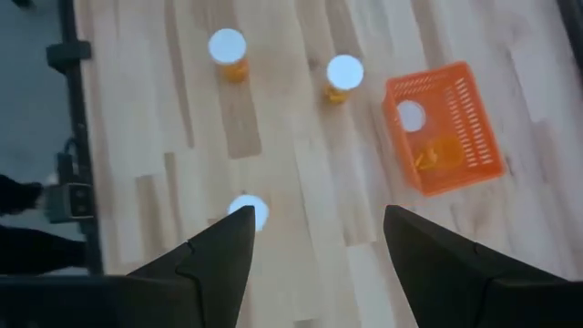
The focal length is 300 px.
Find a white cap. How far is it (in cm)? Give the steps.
Position in the image: (228, 45)
Edge pixels: (209, 46), (246, 46)
Size in the image = 246 - 209 = 37 px
Physical size ~ 4.5 cm
Distance = focal length * physical size / size in the image = 300 * 4.5 / 37 = 36.5 cm
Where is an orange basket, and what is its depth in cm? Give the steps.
Position in the image: (448, 153)
Edge pixels: (424, 72), (457, 187)
Size in the image = sqrt((457 - 424)**2 + (187 - 72)**2) = 120 px
Physical size ~ 15.1 cm
Distance = focal length * physical size / size in the image = 300 * 15.1 / 120 = 37.8 cm
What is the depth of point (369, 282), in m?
0.391
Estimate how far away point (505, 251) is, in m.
0.402
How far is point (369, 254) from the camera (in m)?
0.396
